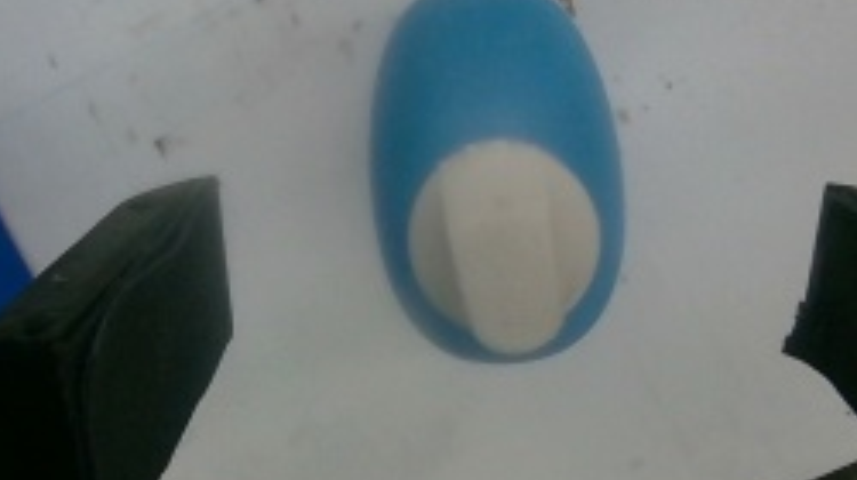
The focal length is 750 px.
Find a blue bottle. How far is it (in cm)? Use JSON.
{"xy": [495, 152], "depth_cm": 12.7}
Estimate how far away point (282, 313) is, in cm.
32.4
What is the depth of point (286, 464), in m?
0.334
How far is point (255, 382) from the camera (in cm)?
32.9
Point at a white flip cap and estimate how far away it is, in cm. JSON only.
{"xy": [502, 224], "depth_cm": 11.9}
